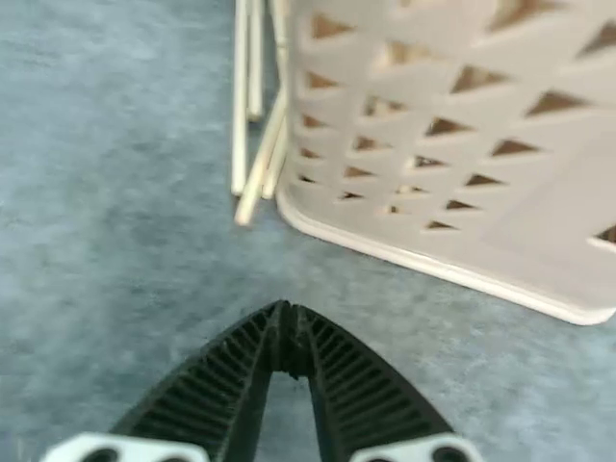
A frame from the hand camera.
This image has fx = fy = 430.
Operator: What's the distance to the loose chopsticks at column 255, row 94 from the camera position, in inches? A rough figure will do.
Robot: 8 inches
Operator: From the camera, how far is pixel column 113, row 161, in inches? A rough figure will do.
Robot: 7 inches
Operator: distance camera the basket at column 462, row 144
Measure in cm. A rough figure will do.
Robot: 10 centimeters
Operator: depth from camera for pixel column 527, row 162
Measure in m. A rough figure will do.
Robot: 0.10 meters
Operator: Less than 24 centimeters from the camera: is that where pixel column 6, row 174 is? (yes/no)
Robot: Yes
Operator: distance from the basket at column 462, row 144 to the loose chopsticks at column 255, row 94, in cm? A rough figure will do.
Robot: 12 centimeters
